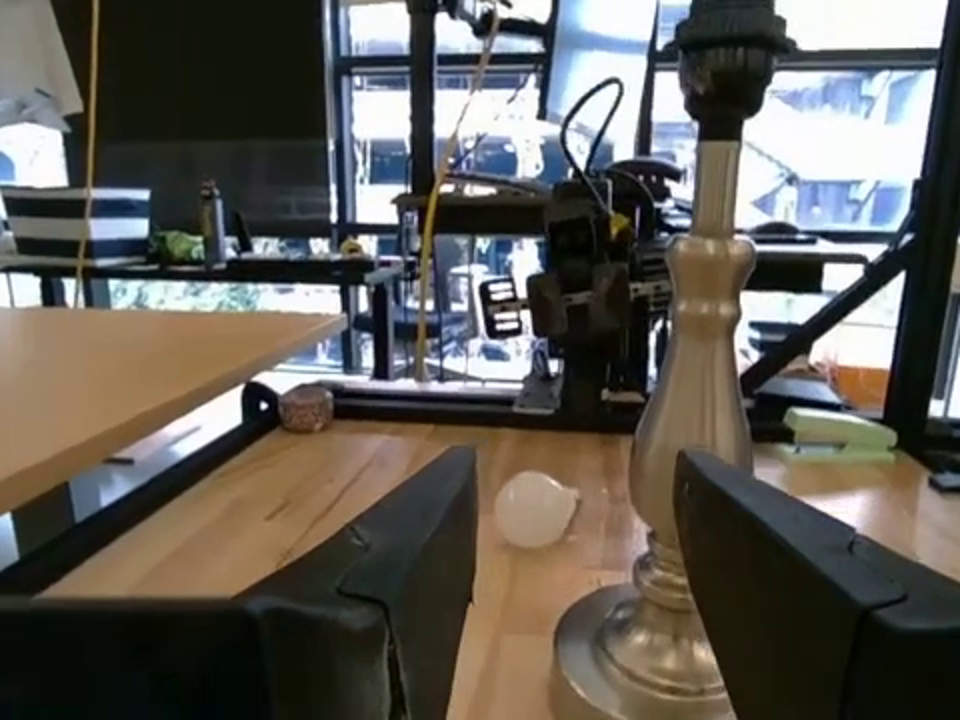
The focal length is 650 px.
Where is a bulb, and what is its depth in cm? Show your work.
Pixel: (533, 501)
Opposite edges: (498, 493), (566, 527)
Span in pixels = sqrt((566 - 498)**2 + (527 - 493)**2) = 76 px
Real span ~ 6.0 cm
Depth = focal length * real span / span in pixels = 650 * 6.0 / 76 = 51.3 cm
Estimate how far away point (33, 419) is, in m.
0.575
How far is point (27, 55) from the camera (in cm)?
337.2
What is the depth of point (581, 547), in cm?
50.6
